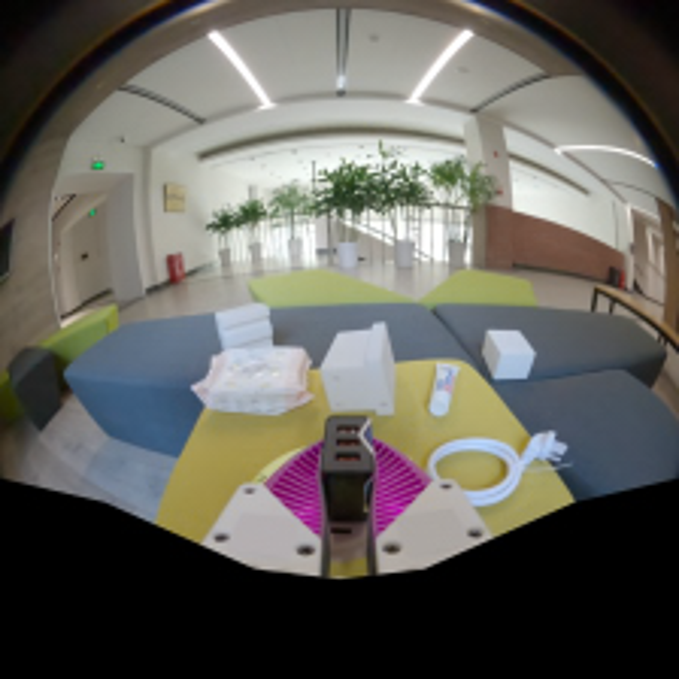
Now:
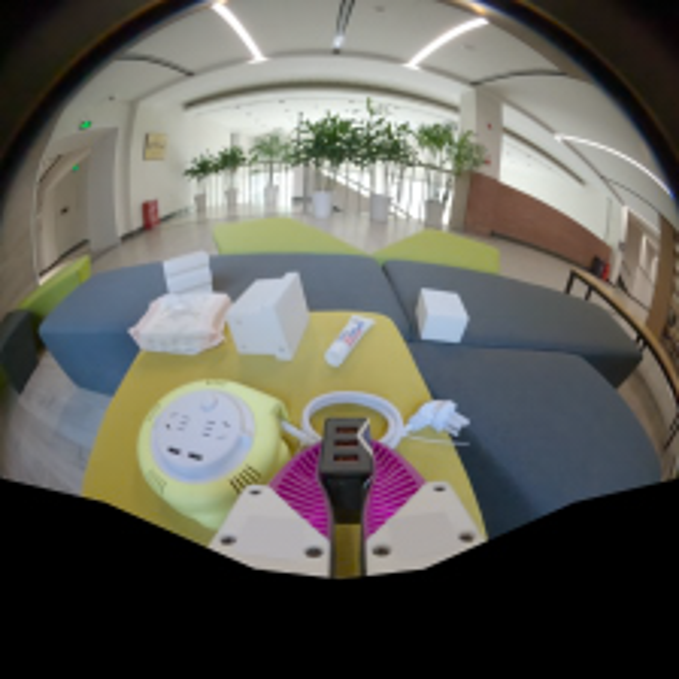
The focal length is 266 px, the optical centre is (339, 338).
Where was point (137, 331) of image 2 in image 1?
[205, 389]
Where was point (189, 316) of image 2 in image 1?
[267, 373]
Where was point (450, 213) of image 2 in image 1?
[471, 251]
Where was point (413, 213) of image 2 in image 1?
[436, 256]
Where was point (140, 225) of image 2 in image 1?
[166, 279]
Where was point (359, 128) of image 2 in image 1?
[375, 174]
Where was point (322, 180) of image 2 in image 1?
[345, 230]
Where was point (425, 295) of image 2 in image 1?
[493, 336]
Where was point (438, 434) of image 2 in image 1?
[542, 463]
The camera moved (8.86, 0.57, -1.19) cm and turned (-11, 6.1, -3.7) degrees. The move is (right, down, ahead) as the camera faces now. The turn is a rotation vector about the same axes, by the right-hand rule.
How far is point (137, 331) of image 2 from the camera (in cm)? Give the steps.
Same point in image 1: (205, 389)
Lens distortion: too large to triangulate
Depth by eye ~ 30.6 cm
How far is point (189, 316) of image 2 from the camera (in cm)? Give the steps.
Same point in image 1: (267, 373)
Lens distortion: too large to triangulate
Depth by eye ~ 34.5 cm
